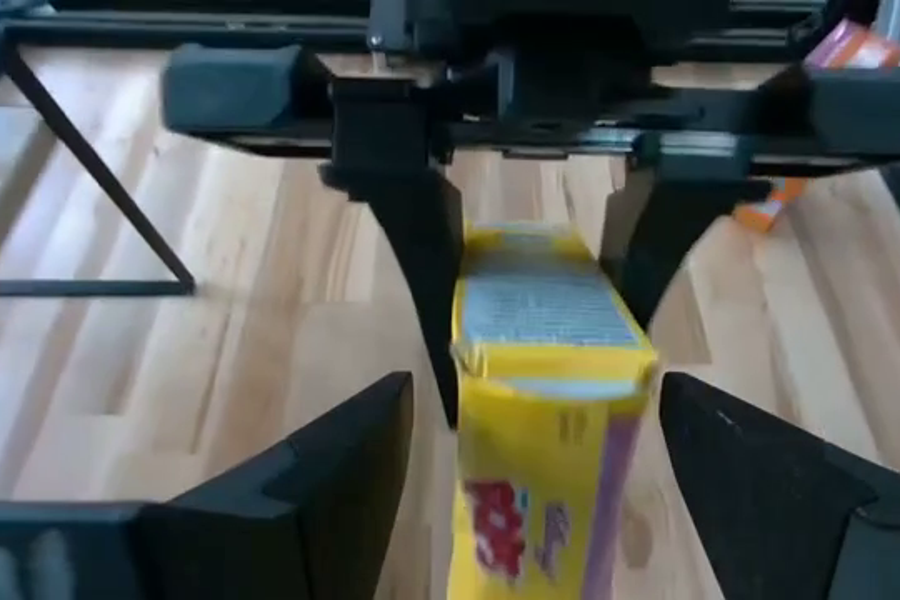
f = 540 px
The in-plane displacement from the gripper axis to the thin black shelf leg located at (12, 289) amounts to 32.3 cm left and 5.3 cm down.
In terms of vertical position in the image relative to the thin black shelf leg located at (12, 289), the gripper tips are further down.
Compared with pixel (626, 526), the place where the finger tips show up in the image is higher.
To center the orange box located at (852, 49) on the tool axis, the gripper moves 20.1 cm right and 8.9 cm up.
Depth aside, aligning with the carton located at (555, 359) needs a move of 0.1 cm right and 1.0 cm up.
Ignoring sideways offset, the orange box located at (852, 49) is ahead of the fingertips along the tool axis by 25.3 cm.
